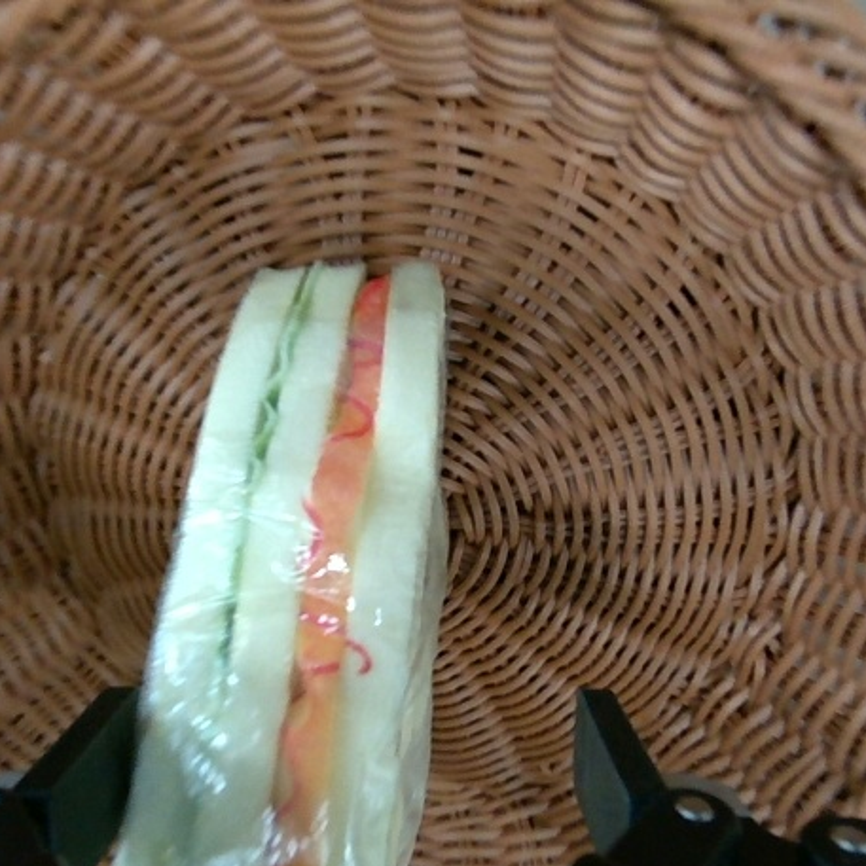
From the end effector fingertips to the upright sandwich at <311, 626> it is 3 centimetres.
